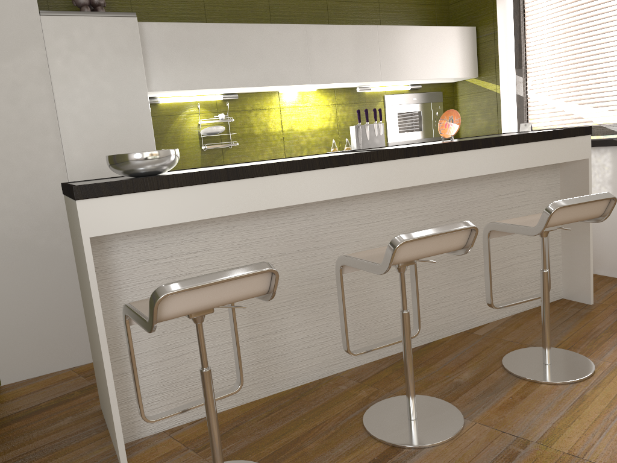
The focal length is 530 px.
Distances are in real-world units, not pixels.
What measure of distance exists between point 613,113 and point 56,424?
4152 mm

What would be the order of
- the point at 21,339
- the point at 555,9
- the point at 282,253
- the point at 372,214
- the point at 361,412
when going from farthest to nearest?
the point at 555,9 > the point at 21,339 > the point at 372,214 > the point at 282,253 > the point at 361,412

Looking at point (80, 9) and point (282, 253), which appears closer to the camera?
point (282, 253)

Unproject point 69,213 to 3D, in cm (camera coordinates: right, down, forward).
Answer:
(-106, -8, 236)

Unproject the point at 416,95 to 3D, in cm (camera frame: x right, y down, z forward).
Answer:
(98, -123, 485)

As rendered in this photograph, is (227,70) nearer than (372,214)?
No

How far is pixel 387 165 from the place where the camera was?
2.58 m

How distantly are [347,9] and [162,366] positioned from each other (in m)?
3.36

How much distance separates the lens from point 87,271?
6.56ft

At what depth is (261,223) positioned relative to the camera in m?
2.52

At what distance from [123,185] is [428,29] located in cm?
333

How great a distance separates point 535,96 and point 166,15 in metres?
3.04

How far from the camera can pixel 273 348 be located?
2615 mm

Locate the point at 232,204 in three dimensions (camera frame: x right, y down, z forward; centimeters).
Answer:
(-32, -11, 223)

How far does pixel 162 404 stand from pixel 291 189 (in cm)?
112

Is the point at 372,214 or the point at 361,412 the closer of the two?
the point at 361,412

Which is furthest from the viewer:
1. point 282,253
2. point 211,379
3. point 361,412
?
point 282,253

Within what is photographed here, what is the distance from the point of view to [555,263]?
355 centimetres

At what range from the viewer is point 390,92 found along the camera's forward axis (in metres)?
4.73

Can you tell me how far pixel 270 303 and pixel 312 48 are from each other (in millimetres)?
2209

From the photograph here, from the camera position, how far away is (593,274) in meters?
4.08

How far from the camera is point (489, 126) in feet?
15.6

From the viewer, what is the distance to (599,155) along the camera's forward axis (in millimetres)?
3907
